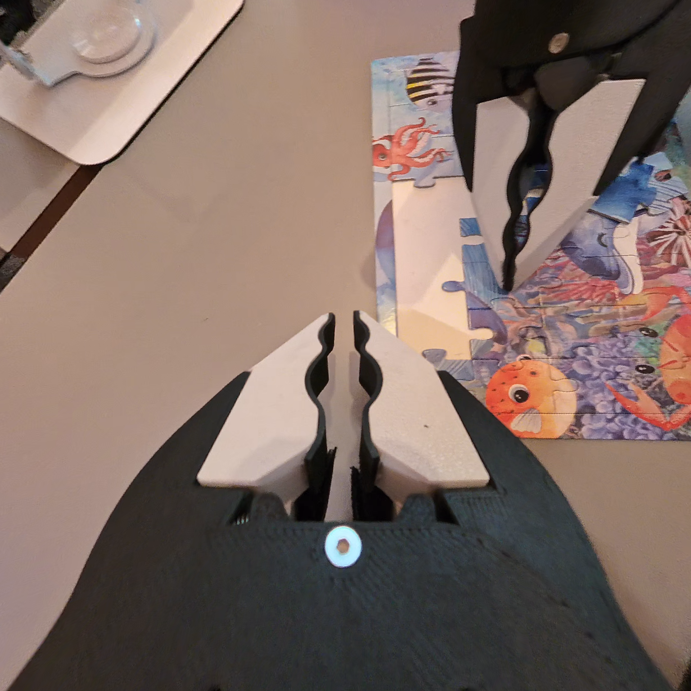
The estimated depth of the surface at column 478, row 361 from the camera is 18.8 cm.
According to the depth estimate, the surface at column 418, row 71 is 23.6 cm from the camera.
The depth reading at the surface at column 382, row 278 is 20.5 cm.
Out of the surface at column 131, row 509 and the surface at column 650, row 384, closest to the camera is the surface at column 131, row 509.
